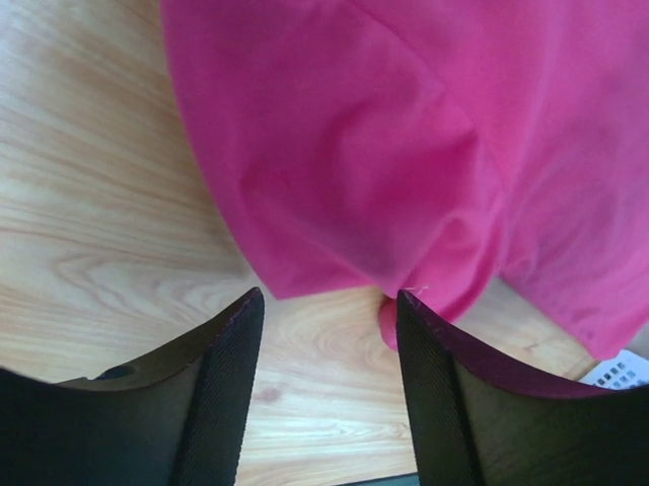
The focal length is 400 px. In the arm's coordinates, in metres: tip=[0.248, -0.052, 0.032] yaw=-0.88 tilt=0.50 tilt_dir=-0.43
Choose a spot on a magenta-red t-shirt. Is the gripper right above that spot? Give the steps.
Magenta-red t-shirt: at (406, 152)
Where the gripper would land: (309, 272)
Offset right in the picture: about 0.041 m
Offset up in the picture: about 0.045 m
Picture right, in the arm's axes = (cos(yaw), sin(yaw)) = (cos(-0.88), sin(-0.88)) = (0.637, -0.771)
Picture up, in the arm's axes = (-sin(yaw), cos(yaw)) = (0.771, 0.637)
Move = offset right * picture right + offset up * picture up = 0.041 * (0.637, -0.771) + 0.045 * (0.771, 0.637) = (0.061, -0.003) m
Goal = tip + move = (0.248, -0.052) + (0.061, -0.003) = (0.309, -0.055) m
Length of the move = sqrt(0.061^2 + (-0.003)^2) = 0.061 m
Lined up (within 0.02 m)? 0.061 >= 0.02, so no
